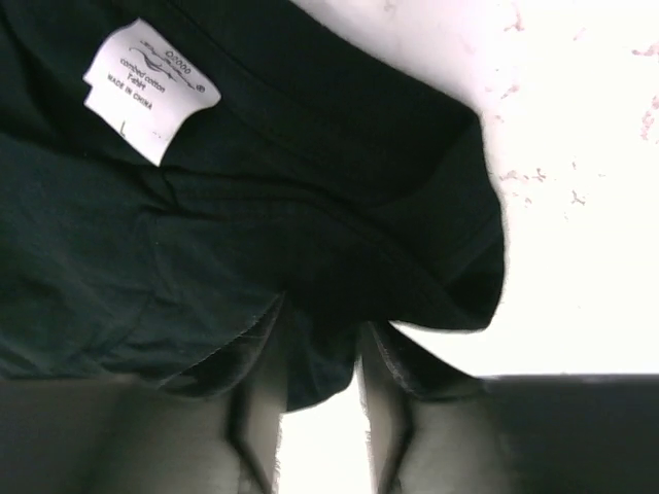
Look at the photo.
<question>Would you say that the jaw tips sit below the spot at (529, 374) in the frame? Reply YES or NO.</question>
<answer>NO</answer>
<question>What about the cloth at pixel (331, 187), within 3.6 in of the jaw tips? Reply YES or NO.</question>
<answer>YES</answer>
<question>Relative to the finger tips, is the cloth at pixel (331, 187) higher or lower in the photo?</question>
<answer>higher</answer>
